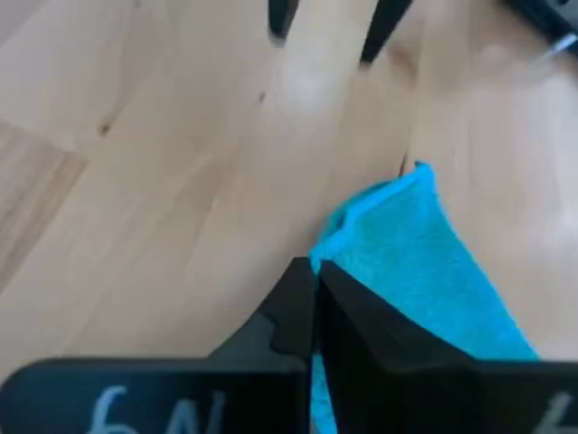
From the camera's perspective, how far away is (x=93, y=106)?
14.0 cm

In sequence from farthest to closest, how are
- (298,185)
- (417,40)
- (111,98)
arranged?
1. (417,40)
2. (298,185)
3. (111,98)

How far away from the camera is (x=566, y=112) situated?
0.38 meters

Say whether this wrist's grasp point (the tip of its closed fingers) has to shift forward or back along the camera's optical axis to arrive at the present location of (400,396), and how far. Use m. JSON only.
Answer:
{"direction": "back", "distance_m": 0.058}

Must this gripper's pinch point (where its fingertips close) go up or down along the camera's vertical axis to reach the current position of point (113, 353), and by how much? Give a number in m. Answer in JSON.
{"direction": "down", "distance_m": 0.023}

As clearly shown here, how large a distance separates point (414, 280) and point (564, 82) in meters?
0.34

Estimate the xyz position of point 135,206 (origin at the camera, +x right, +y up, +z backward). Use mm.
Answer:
(-54, 4, -135)

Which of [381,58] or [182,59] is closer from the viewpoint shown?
[182,59]

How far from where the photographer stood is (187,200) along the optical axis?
0.15m

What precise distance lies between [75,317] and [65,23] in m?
0.11

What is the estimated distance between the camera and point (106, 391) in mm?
34

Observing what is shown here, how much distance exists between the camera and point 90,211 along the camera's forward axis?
4.98 inches

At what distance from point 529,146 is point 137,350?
31.5 centimetres

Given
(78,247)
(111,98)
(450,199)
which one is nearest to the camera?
(78,247)

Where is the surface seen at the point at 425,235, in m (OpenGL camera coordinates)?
(0.067, -0.009, -0.196)

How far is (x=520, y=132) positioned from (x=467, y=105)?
6.2 centimetres

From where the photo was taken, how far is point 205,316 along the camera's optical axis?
0.441 feet

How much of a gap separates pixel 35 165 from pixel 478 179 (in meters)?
0.24

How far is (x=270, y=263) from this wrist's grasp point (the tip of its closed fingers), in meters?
0.05

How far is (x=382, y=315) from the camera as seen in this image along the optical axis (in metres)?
0.07

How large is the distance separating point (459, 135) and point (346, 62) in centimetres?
9.4

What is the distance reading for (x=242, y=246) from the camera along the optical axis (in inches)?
5.97

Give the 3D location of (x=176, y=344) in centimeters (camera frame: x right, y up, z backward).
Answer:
(-3.7, -4.2, -12.6)

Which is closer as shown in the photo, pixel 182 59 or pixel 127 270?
pixel 127 270

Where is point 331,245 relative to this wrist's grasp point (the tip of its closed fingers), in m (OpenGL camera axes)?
(0.012, 0.007, -0.053)

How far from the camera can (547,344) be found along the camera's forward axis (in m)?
0.23

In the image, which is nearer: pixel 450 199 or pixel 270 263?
pixel 270 263
